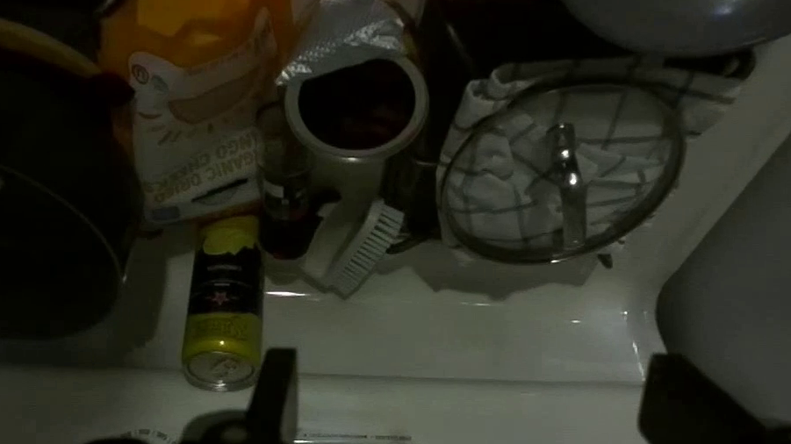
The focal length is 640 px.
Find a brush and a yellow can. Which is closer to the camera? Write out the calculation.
Brush: pixel (363, 247), depth ≈ 52.0 cm
Yellow can: pixel (224, 317), depth ≈ 46.3 cm
Compare the depths: 46.3 < 52.0
Closer to the camera: yellow can
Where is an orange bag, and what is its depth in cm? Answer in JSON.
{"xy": [196, 103], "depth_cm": 38.6}
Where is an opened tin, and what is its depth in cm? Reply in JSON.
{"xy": [354, 155], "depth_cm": 41.2}
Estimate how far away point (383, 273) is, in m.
0.587
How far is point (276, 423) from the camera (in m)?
0.127
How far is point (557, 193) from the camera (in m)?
0.461
